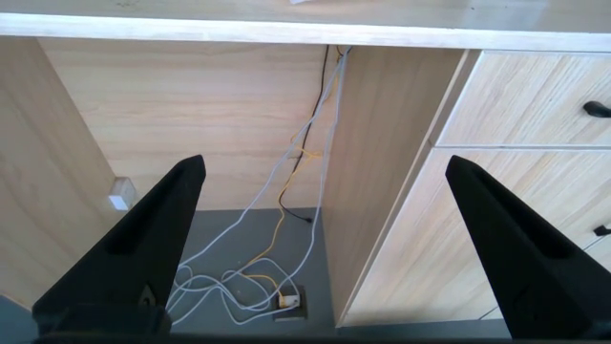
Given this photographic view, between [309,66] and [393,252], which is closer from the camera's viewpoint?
[393,252]

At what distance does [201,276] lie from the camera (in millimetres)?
1146

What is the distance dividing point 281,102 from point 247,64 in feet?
0.489

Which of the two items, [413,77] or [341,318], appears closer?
[413,77]

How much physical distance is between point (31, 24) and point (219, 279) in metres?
1.024

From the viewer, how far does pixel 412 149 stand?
1.436 ft

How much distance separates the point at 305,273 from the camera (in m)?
1.164

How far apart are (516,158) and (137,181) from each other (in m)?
1.173

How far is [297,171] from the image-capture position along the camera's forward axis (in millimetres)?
1163

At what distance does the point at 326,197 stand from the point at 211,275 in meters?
0.504

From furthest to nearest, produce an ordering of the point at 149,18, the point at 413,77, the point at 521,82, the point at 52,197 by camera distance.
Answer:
the point at 52,197
the point at 413,77
the point at 521,82
the point at 149,18

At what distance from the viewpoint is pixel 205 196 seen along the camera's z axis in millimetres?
1263

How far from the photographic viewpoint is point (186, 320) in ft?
3.492

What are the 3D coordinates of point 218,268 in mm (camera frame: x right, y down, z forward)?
(-314, 322, 1166)

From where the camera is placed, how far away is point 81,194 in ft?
3.070

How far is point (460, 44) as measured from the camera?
10.68 inches

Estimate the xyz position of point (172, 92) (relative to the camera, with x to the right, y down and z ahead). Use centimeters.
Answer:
(-37.4, -25.0, 90.1)

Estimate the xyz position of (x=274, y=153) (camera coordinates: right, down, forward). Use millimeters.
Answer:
(-101, -92, 1097)

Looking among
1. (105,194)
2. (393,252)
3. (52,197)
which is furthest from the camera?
(105,194)

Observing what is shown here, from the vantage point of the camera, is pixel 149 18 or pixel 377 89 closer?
pixel 149 18

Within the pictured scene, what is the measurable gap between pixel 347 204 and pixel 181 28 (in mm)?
660

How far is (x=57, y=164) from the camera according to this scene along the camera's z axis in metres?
0.841

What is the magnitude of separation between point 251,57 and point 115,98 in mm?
417
